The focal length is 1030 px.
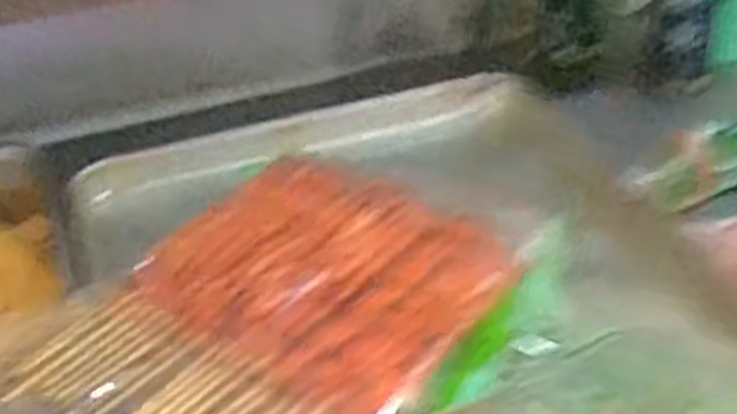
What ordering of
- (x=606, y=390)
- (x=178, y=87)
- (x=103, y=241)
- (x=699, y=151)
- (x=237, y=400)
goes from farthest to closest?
1. (x=178, y=87)
2. (x=699, y=151)
3. (x=103, y=241)
4. (x=237, y=400)
5. (x=606, y=390)

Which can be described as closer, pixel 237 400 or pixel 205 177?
pixel 237 400

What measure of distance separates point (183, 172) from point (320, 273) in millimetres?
280

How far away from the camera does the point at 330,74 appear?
1.35 metres

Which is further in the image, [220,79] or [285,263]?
[220,79]

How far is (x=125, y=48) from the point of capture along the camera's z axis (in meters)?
1.20

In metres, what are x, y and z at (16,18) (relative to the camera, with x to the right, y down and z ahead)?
(-0.374, -0.202, 1.075)

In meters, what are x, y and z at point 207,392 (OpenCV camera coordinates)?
(-0.098, 0.114, 0.621)

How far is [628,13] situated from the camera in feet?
4.49

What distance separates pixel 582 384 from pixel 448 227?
205 mm

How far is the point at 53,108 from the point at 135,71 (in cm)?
11.0

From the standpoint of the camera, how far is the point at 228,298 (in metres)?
0.66

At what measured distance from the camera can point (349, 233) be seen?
689 mm

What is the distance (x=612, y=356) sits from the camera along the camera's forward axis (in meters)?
0.53

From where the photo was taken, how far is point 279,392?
2.038 feet

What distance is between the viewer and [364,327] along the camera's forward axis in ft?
2.09

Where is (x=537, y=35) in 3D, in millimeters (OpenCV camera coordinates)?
(209, -216, 1366)

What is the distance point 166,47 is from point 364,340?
704 millimetres

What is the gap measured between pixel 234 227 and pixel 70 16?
547 mm

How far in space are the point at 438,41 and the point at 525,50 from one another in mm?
113

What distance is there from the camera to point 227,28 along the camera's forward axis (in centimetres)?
126.1

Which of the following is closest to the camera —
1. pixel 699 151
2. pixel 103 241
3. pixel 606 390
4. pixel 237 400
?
pixel 606 390
